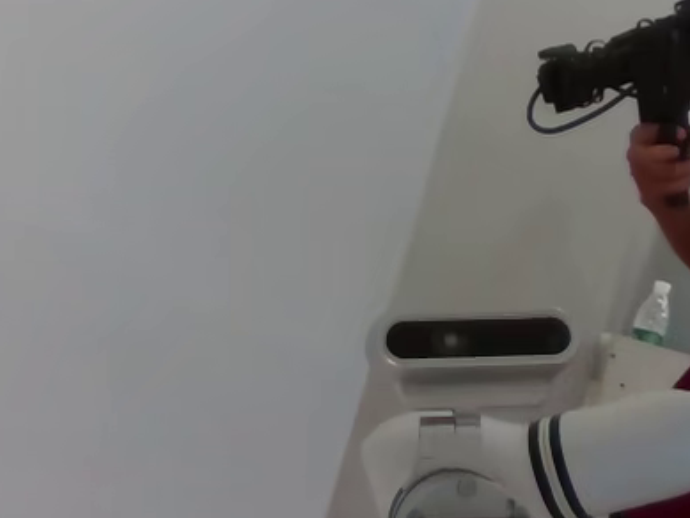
**Question:** From where the camera stands, is the spot at column 430, row 89 or the spot at column 641, row 270 closer?
**Answer:** spot at column 430, row 89

**Question:** So how far away from us is the spot at column 304, row 128 in this picture in inches? Number only.
**Answer:** 36.5

**Question:** Depth to the spot at column 155, row 43, please. Measure in inches. Number only.
**Answer:** 35.9

**Question:** Tell me the distance between the camera and the spot at column 290, row 435. Measure in inches. Number only.
**Answer:** 36.3

**Question:** Where along the depth axis is the spot at column 6, row 206, counting from the camera in inches? Number only.
**Answer:** 35.2

**Question:** Depth of the spot at column 380, row 240 from the viewer in inches? Number only.
**Answer:** 36.9

